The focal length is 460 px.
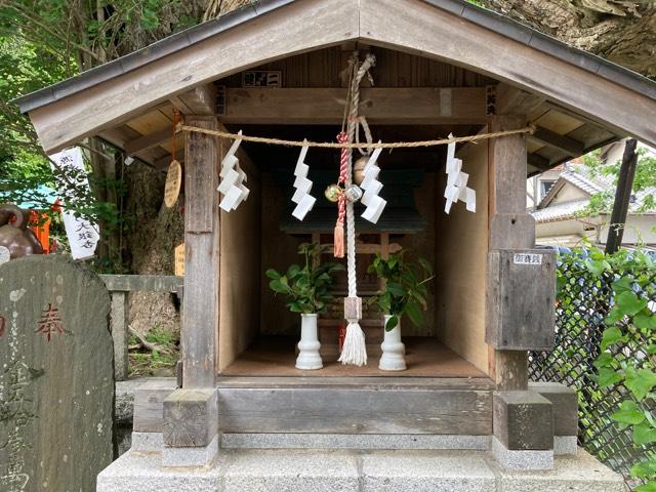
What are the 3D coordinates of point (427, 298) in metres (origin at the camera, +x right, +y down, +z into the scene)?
(1.09, 0.58, 5.02)

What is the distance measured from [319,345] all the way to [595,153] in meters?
12.3

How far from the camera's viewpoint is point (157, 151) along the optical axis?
13.4ft

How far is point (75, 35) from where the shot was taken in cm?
594

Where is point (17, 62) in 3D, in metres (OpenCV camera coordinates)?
(-3.94, -2.34, 5.85)

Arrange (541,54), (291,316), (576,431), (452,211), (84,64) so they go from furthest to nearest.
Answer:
1. (84,64)
2. (291,316)
3. (452,211)
4. (576,431)
5. (541,54)

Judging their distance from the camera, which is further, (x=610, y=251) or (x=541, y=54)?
(x=610, y=251)

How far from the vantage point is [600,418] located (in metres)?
3.47

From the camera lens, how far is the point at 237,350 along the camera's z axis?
146 inches

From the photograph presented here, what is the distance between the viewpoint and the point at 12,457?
10.6 ft

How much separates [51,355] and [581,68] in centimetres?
382

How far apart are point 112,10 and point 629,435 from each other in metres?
7.63

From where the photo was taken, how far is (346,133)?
119 inches

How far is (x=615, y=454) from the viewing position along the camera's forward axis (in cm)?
329

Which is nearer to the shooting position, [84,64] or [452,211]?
[452,211]

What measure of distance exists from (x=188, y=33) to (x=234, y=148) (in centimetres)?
75

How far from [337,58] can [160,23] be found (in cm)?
418

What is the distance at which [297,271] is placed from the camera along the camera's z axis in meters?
3.53

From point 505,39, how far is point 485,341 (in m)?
1.80

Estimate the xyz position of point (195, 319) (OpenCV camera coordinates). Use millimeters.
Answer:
(-834, 461, 2893)

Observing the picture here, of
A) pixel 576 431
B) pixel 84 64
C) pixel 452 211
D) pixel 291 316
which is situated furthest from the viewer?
pixel 84 64

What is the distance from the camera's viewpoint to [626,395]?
3.27m

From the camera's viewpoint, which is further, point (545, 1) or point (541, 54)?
point (545, 1)
